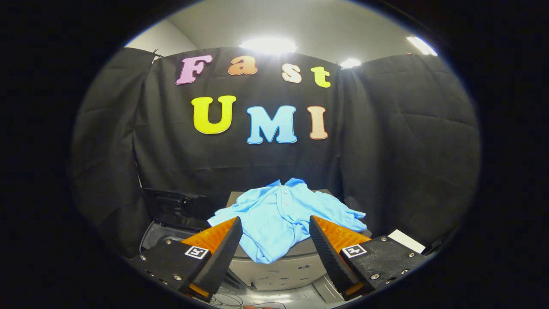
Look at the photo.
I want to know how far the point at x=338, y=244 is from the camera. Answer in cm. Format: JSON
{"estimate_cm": 8}
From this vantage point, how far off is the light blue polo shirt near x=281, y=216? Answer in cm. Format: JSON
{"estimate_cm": 33}
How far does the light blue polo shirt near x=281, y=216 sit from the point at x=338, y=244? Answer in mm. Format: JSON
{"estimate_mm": 264}
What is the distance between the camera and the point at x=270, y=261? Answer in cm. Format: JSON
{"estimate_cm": 19}
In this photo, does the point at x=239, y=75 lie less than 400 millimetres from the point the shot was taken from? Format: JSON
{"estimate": false}
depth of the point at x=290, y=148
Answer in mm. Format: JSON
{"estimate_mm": 1031}
